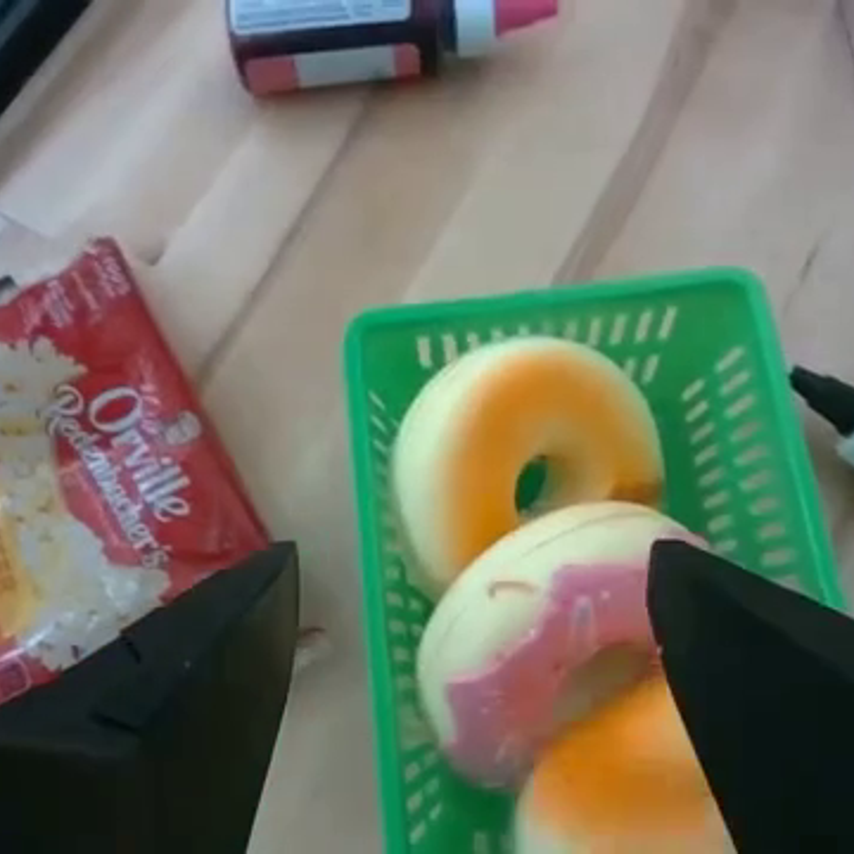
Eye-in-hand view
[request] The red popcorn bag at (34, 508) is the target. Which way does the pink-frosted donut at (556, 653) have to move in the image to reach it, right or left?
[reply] left
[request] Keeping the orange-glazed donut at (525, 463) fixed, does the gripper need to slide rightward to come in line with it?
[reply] yes
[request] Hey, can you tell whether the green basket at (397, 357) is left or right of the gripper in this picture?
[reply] left
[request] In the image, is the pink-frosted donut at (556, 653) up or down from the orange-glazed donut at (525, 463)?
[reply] down
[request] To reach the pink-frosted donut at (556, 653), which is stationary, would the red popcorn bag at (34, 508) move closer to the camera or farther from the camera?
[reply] closer
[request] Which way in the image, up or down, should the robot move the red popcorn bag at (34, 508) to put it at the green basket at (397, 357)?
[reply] up
